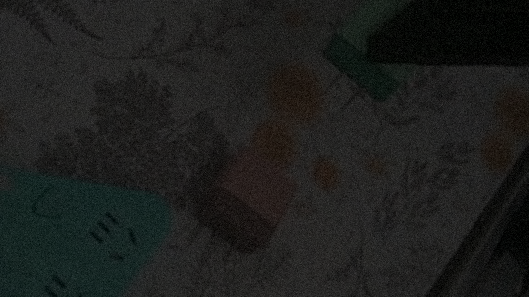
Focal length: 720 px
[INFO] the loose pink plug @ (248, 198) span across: 4.2 cm
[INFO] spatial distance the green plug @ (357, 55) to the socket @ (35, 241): 18.0 cm
